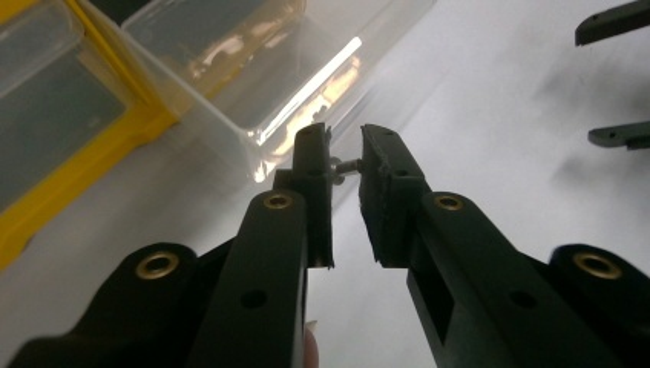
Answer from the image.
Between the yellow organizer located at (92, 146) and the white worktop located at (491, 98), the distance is 27 cm.
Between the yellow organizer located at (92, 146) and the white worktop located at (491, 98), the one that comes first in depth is the yellow organizer.
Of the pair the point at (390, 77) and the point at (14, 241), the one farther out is the point at (390, 77).
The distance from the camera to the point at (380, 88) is 25 cm.
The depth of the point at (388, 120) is 24 cm.
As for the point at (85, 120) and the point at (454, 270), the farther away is the point at (85, 120).
